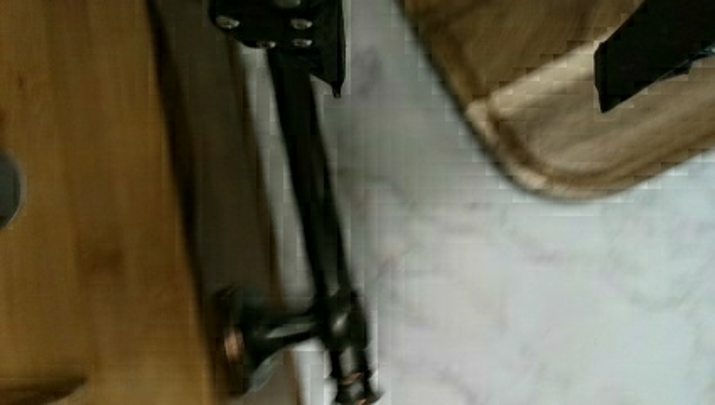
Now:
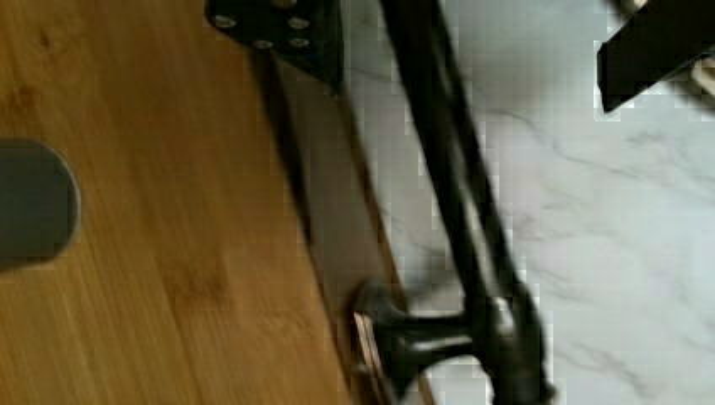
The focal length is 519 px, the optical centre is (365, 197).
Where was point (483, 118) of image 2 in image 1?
[360, 175]
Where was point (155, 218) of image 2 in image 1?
[78, 208]
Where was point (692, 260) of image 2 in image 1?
[511, 294]
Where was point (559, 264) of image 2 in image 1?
[412, 293]
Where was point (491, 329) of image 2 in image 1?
[328, 316]
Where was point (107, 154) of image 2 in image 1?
[49, 160]
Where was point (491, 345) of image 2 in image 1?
[328, 328]
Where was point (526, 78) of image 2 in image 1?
[394, 147]
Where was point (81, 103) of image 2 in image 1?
[37, 123]
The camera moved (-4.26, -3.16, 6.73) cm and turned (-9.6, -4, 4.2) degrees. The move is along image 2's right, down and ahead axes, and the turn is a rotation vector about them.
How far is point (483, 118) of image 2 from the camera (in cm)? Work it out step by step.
Match in image 1: (360, 175)
Lens distortion: small
Corrected for the turn = (360, 175) rotated by (9.6, 4, -4.2) degrees = (392, 85)
Shift in x = 392 − 483 = -91 px
Pixels from centre = 392 − 365 = 27 px
Depth = (focal length × move right − pixels from centre × move ahead) ÷ shift = (519 × (-4.26) − 27 × 6.73) ÷ (-91) = (-2210.94 − 181.71) ÷ (-91) = -2392.65 ÷ (-91) = 26.3 cm
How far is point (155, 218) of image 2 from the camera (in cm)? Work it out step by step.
Match in image 1: (78, 208)
Lens distortion: small
Corrected for the turn = (78, 208) rotated by (9.6, 4, -4.2) degrees = (120, 141)
Shift in y = 141 − 218 = -77 px
Pixels from centre = 141 − 197 = -56 px
Depth = (focal length × move down − pixels from centre × move ahead) ÷ shift = (519 × (-3.16) − (-56) × 6.73) ÷ (-77) = (-1640.04 − (-376.88)) ÷ (-77) = -1263.16 ÷ (-77) = 16.4 cm
